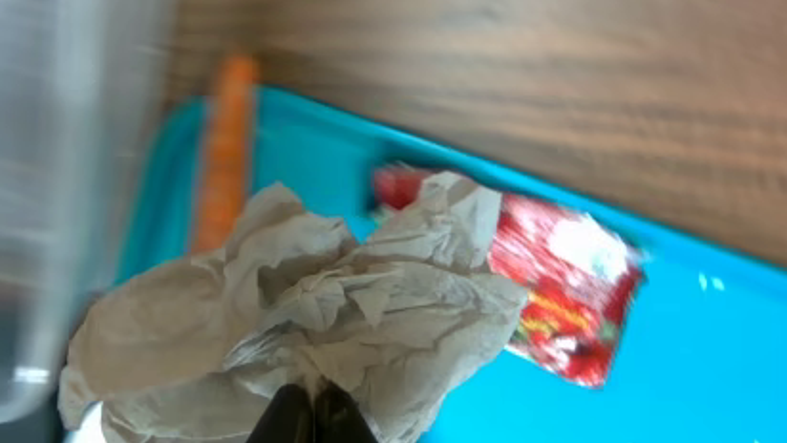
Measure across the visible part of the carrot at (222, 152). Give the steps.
True span ≈ 1.9 cm
Opposite edges: (204, 150), (252, 157)
Apparent span = √((252 - 204)² + (157 - 150)²) = 49 px
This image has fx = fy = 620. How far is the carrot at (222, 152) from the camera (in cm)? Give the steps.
Depth = focal length · true span / apparent span = 620 · 1.9 / 49 = 24.0 cm
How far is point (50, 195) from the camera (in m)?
0.29
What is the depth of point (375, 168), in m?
0.28
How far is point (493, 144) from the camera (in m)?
0.28
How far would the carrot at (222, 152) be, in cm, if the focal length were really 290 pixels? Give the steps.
Depth = focal length · true span / apparent span = 290 · 1.9 / 49 = 11.2 cm
